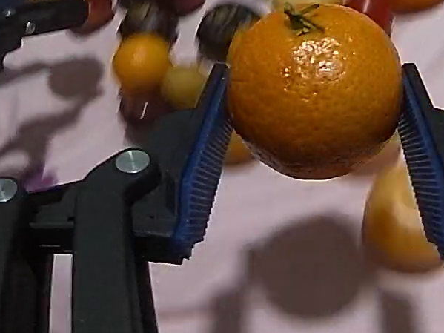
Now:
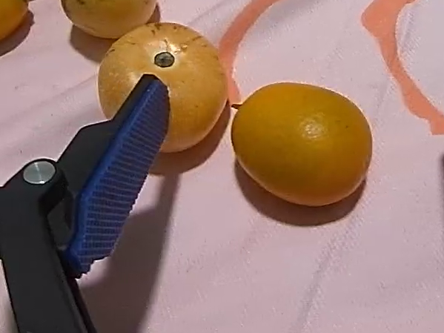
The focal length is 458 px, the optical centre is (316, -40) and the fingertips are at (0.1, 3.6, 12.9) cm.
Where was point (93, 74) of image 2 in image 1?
[361, 205]
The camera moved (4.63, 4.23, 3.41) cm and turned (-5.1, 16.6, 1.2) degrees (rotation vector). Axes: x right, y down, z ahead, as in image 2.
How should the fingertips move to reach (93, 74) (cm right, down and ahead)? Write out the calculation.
In image 1: (361, 205)
Lens distortion: too large to triangulate
Depth ≈ 15.6 cm
Right of the camera ≈ -8.5 cm
Down from the camera ≈ 4.3 cm
Offset = (right, down, depth) - fingertips = (-8.5, 4.3, 15.6) - (0.1, 3.6, 12.9) = (-8.6, 0.7, 2.7) cm
Between the fingers? no
